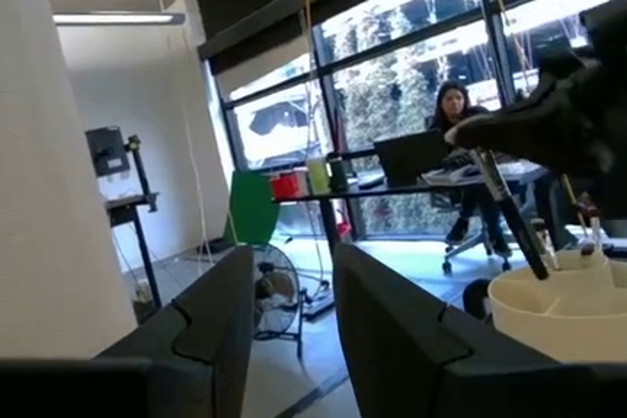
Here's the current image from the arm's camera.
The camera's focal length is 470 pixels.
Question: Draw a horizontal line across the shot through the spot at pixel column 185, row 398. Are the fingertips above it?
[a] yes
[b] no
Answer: a

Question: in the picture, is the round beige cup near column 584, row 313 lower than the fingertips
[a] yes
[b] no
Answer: a

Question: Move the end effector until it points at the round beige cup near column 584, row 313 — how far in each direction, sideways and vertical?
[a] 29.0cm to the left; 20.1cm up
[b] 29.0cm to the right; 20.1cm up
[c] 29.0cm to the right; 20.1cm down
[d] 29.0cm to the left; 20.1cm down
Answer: c

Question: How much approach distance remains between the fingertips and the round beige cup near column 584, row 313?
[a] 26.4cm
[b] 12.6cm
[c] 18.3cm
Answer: a

